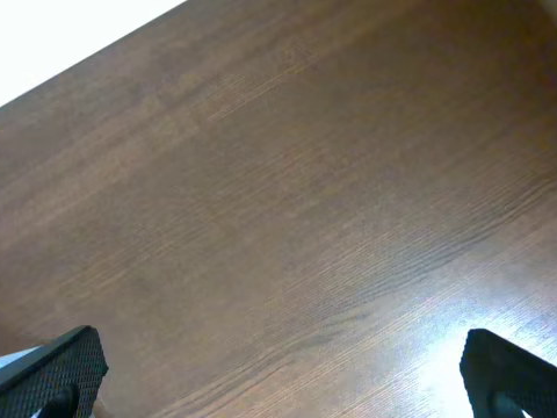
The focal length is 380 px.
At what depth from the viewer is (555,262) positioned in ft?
1.362

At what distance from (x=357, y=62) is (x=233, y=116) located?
0.160 m

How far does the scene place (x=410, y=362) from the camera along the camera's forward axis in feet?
1.323

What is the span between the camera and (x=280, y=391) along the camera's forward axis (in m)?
0.400

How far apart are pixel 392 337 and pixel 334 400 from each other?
9.1 cm

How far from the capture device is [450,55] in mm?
442

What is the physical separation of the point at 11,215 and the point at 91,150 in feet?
0.376

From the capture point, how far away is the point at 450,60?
44.1cm

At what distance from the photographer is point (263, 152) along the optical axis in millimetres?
429

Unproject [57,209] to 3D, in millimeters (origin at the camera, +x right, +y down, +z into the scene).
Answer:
(-248, 1, 421)

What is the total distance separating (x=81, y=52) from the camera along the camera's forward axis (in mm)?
431

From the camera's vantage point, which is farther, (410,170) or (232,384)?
(410,170)

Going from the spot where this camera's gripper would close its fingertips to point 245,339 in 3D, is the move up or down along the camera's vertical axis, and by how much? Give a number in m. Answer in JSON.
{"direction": "down", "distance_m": 0.106}

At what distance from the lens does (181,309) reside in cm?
40.9

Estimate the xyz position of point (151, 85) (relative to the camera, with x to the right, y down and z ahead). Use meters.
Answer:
(-0.148, -0.144, 0.437)

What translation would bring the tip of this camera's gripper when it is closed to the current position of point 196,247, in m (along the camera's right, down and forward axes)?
(-0.090, 0.008, 0.322)

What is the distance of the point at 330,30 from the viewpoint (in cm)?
44.5

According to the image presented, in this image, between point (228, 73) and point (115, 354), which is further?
point (228, 73)

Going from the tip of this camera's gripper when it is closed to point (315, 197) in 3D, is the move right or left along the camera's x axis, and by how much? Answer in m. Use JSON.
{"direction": "right", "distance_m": 0.041}

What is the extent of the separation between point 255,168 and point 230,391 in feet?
0.796

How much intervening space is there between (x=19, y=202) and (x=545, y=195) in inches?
23.49

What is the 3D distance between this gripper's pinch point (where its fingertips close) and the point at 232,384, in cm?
34.5

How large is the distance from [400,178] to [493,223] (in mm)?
115

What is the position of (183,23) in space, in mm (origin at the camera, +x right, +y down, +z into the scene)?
(-113, -221, 446)
